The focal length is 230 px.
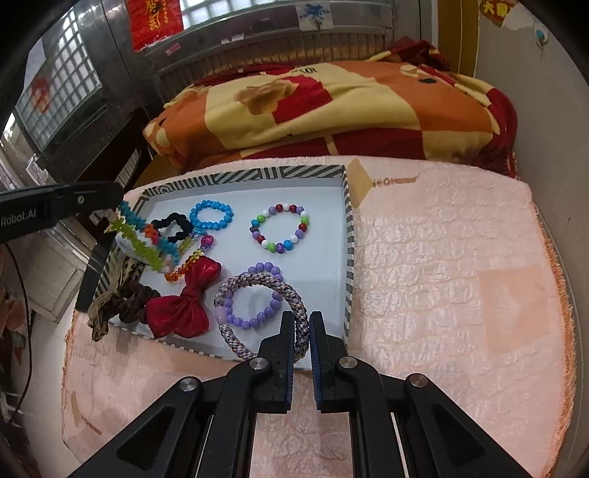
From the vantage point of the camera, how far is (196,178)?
11.48 inches

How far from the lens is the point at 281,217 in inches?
10.71

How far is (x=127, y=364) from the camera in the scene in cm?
20.3

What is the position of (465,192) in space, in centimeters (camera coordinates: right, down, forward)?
(23.8, -9.6, 24.4)

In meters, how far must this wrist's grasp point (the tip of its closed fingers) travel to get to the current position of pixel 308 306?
0.09

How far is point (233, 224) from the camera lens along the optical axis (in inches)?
10.98

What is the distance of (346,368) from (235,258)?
0.667 ft

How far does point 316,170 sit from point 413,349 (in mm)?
229

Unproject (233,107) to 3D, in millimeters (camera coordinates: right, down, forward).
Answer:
(-90, -218, 262)

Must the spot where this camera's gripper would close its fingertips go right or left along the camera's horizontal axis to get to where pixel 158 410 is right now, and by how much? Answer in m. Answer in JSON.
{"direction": "left", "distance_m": 0.044}

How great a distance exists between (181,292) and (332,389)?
20.4 centimetres

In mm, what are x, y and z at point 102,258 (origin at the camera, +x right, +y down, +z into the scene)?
(-346, -3, 294)

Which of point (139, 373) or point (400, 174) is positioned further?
point (400, 174)

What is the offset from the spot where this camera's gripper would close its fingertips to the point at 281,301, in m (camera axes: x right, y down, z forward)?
(-0.016, 0.004, 0.089)

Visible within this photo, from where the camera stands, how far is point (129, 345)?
216 millimetres

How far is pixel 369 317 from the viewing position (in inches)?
7.94

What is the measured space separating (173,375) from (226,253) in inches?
6.05

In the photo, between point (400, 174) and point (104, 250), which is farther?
point (104, 250)

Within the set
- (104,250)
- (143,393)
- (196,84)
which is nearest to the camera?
(143,393)

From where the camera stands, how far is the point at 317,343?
0.09 metres

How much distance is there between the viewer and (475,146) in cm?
24.0

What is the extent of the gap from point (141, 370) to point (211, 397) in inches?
8.78

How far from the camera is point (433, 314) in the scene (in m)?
0.19

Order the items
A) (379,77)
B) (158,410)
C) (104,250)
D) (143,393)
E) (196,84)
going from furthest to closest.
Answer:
1. (196,84)
2. (104,250)
3. (379,77)
4. (143,393)
5. (158,410)

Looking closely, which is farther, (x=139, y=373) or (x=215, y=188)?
(x=215, y=188)

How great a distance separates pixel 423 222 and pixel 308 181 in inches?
6.12

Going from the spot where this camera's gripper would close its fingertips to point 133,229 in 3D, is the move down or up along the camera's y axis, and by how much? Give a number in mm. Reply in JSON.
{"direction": "up", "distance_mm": 60}
